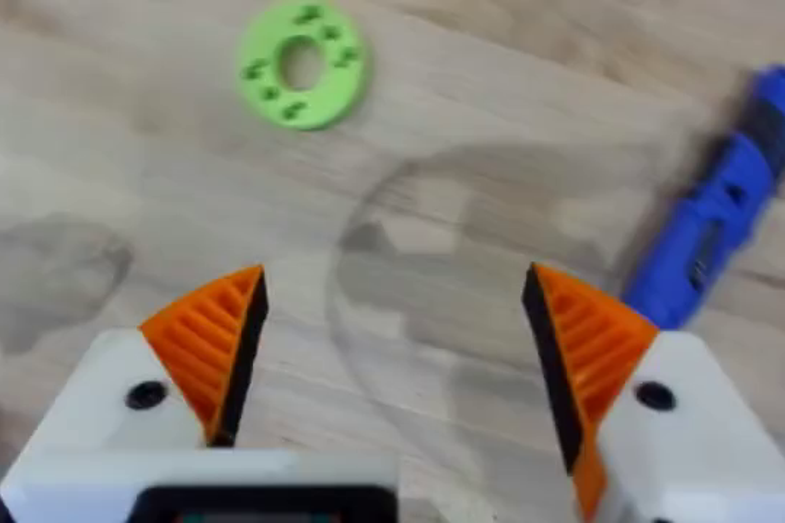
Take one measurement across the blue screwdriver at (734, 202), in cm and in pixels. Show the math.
Real size ≈ 4.5 cm
Endpoints: (697, 179), (757, 217)
Size in pixels = √((757 - 697)² + (217 - 179)²) = 71 px
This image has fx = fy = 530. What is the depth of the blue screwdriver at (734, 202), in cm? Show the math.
Distance = focal length · real size / size in pixels = 530 · 4.5 / 71 = 33.6 cm
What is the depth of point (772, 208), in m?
0.386
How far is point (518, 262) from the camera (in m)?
0.401
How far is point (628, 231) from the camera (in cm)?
39.3
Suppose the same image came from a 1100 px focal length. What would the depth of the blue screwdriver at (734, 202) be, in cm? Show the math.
Distance = focal length · real size / size in pixels = 1100 · 4.5 / 71 = 69.7 cm
